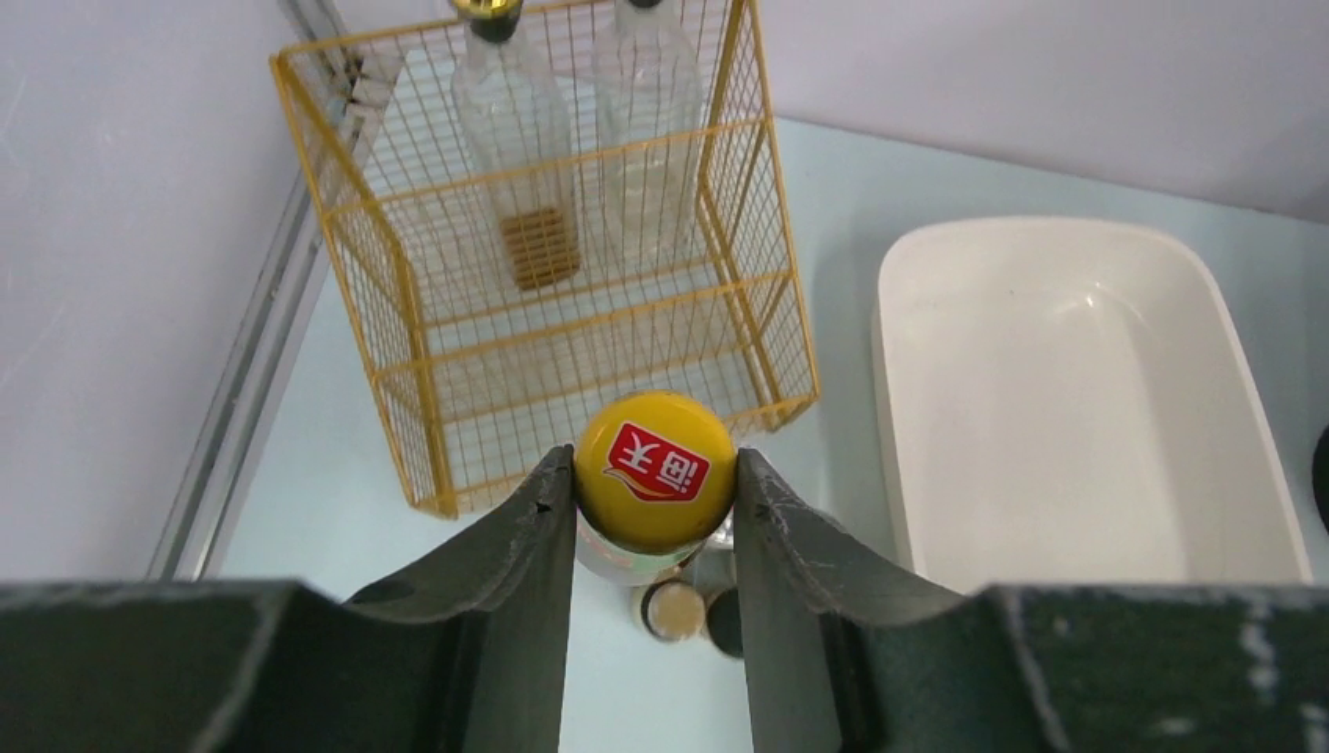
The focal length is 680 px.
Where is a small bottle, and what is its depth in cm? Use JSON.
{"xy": [648, 71], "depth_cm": 35.0}
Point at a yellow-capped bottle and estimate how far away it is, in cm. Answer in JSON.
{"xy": [657, 454], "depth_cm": 13.0}
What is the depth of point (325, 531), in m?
0.495
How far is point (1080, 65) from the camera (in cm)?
52.6
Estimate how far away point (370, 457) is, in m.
0.513
